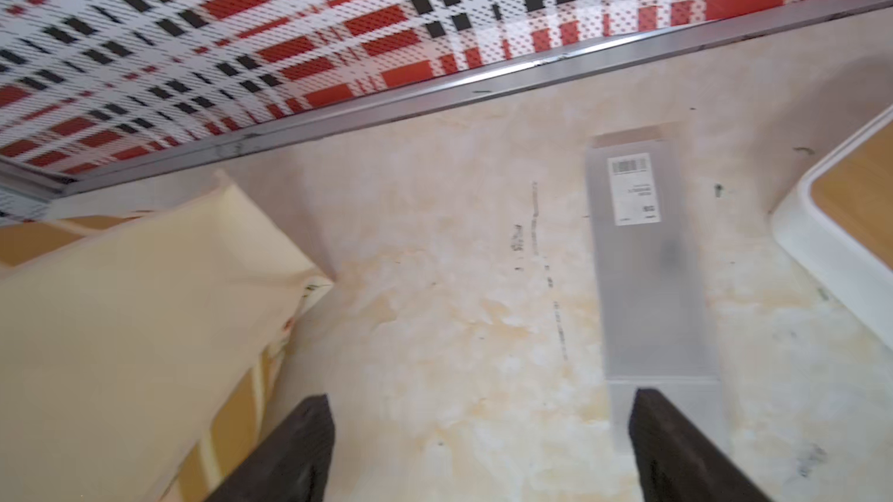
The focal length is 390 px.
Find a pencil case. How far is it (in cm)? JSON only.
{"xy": [648, 272], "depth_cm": 30.2}
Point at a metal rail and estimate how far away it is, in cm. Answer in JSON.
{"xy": [457, 96], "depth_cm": 43.8}
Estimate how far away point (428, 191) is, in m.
0.40
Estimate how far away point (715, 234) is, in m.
0.30
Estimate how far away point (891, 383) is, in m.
0.24
